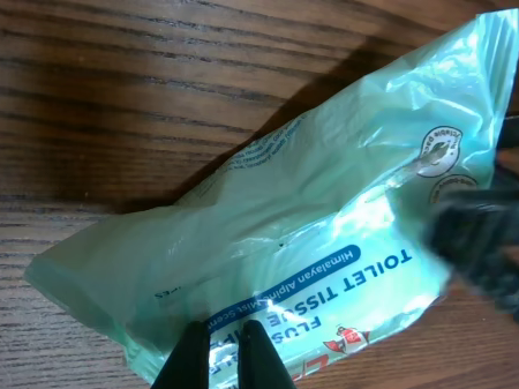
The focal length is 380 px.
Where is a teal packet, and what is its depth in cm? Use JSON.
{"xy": [285, 248], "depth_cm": 9.5}
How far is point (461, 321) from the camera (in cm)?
18.2
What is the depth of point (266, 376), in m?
0.067
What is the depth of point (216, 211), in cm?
9.8
